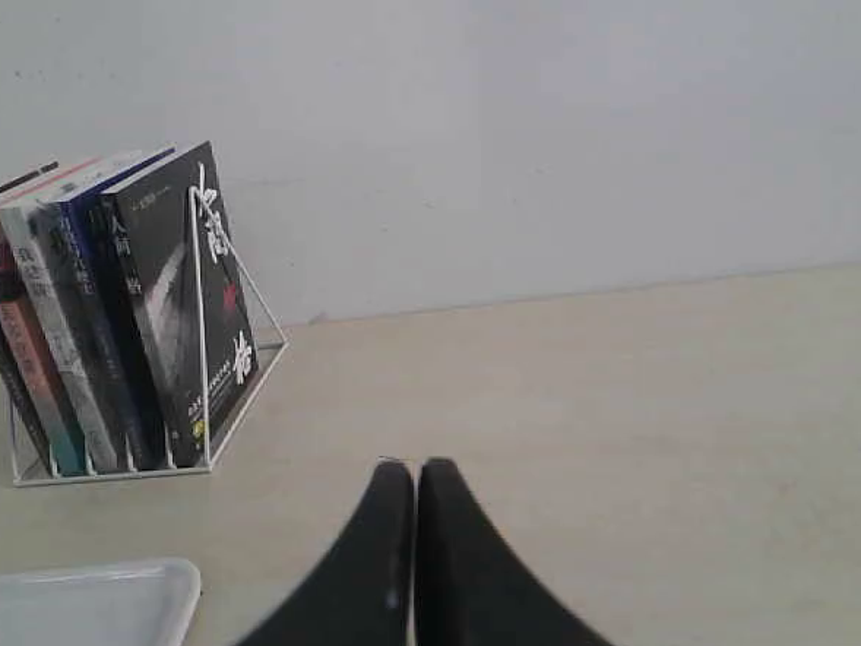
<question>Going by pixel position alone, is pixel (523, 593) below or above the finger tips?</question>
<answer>below</answer>
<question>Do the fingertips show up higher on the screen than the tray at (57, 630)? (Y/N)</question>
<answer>Y</answer>
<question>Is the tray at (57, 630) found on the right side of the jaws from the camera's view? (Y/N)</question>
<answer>N</answer>
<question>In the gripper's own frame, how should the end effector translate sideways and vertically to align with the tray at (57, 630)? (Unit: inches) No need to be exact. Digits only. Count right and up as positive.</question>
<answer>[-8, -9]</answer>
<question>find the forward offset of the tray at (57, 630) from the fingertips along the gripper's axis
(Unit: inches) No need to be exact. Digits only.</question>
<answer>9</answer>
